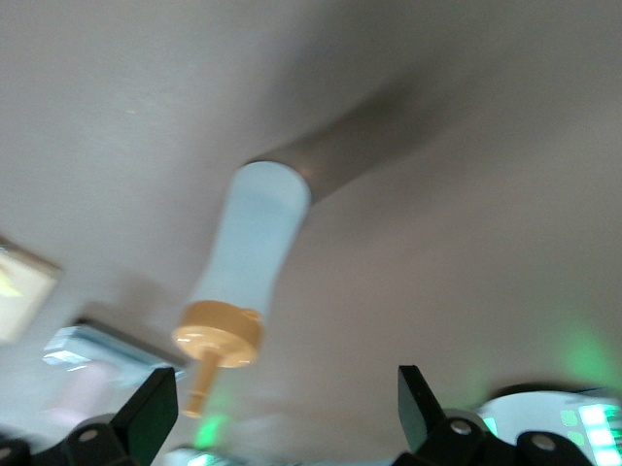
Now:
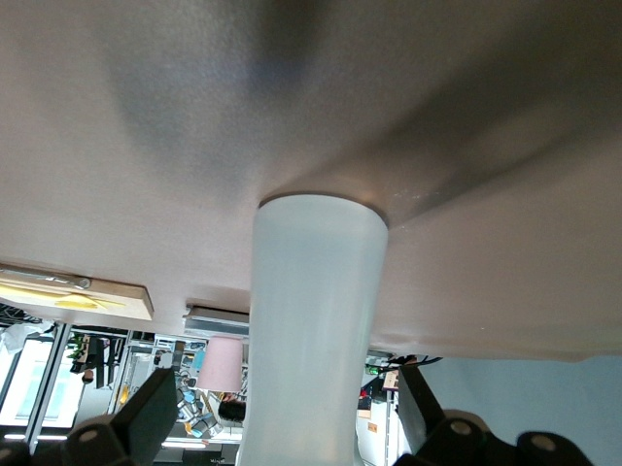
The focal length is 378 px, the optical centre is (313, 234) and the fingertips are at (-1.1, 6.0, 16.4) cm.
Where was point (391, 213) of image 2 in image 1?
[315, 191]
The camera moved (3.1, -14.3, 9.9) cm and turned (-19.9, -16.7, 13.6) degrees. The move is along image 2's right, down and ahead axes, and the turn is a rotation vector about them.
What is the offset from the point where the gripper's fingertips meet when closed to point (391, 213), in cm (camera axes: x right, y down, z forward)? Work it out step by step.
In image 1: (315, 191)
Lens distortion: small
Corrected for the turn = (315, 191) rotated by (19.9, 16.7, -13.6) degrees = (406, 28)
Shift in y = 28 - 213 = -185 px
Pixels from centre = 28 - 234 = -206 px
Depth = (focal length * move down - pixels from centre * move ahead) / shift = (378 * (-14.3) - (-206) * 9.9) / (-185) = (-5405.4 - (-2039.4)) / (-185) = -3366 / (-185) = 18.2 cm
Right of the camera = (x - centre x) * depth / focal length = (391 - 313) * 18.2 / 378 = 3.8 cm
Down from the camera = (y - centre y) * depth / focal length = (213 - 234) * 18.2 / 378 = -1.0 cm
Offset = (right, down, depth) - fingertips = (3.8, -1.0, 18.2) - (-1.1, 6.0, 16.4) = (4.9, -7.0, 1.8) cm
If I closed now, would that point be between the fingertips? no
